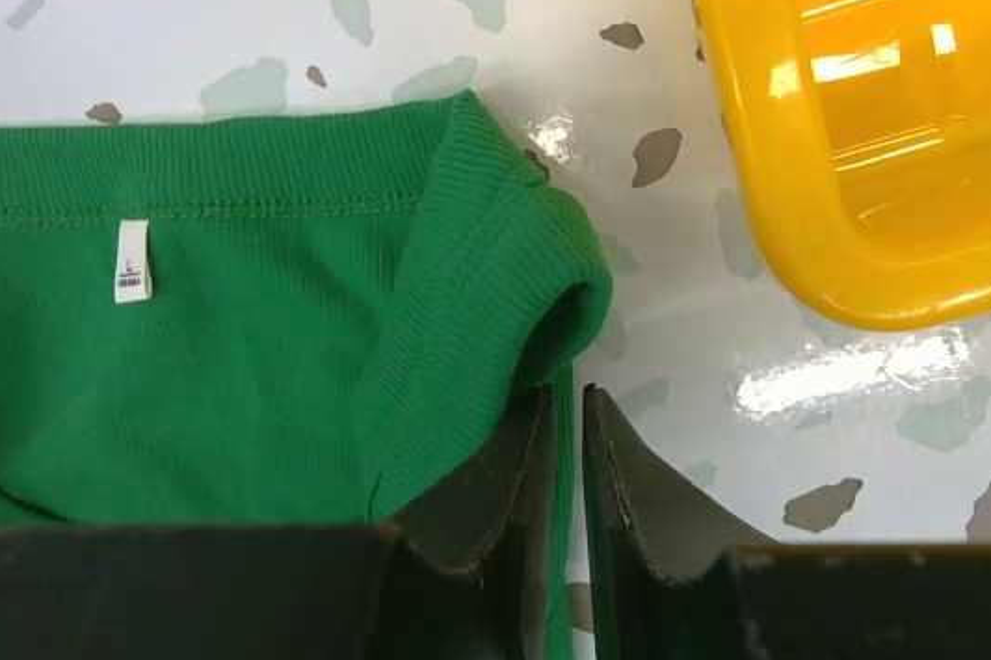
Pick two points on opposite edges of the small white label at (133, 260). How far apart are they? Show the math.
Real span ~ 1.8 cm
Edge pixels: (133, 220), (133, 300)
Span in pixels = 300 - 220 = 80 px
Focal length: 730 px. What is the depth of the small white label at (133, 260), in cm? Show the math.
Depth = focal length * real span / span in pixels = 730 * 1.8 / 80 = 16.4 cm
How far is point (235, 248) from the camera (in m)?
0.16
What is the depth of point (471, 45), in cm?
15.3
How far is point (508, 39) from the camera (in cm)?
15.3
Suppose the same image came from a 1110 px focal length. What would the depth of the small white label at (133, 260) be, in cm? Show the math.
Depth = focal length * real span / span in pixels = 1110 * 1.8 / 80 = 25.0 cm
